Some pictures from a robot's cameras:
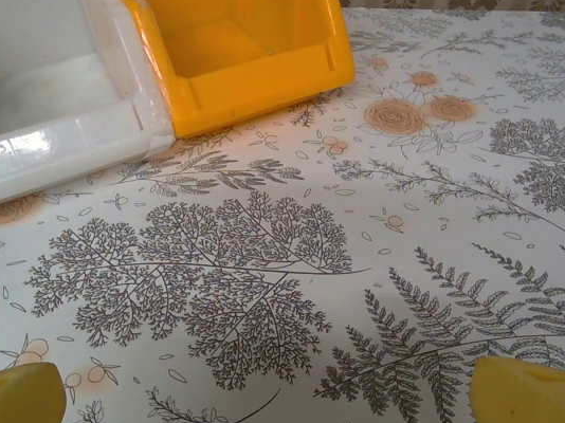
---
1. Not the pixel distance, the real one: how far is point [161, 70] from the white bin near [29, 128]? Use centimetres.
7.1
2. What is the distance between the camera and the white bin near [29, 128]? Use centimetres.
19.6
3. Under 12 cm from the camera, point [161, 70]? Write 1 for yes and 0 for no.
0
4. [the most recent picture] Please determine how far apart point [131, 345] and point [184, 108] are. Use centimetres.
12.3
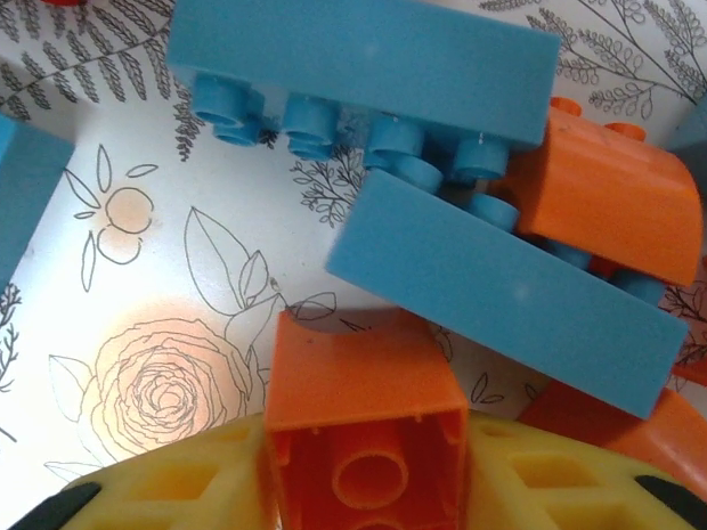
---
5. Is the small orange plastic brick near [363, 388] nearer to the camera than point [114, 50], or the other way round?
small orange plastic brick near [363, 388]
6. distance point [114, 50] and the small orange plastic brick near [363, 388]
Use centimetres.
9.1
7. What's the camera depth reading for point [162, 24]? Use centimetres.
9.9
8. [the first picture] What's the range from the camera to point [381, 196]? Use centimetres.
23.2
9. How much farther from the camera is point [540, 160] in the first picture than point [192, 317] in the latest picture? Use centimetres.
15.3
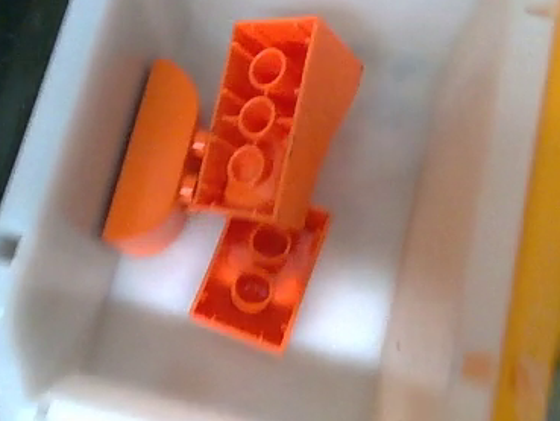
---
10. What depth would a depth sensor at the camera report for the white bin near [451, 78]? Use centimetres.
20.4
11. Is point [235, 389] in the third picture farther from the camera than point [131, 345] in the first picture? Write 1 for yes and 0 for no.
1
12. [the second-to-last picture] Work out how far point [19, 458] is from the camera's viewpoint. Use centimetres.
10.1
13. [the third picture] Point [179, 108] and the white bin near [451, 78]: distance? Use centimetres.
9.0
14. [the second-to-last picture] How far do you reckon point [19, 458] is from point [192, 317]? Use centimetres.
5.0
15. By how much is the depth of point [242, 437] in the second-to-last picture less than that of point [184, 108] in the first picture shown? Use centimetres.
14.0
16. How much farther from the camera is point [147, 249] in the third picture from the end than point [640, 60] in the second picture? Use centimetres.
9.8
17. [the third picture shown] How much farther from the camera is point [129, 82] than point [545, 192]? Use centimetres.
4.2
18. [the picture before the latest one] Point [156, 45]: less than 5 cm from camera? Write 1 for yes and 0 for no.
0
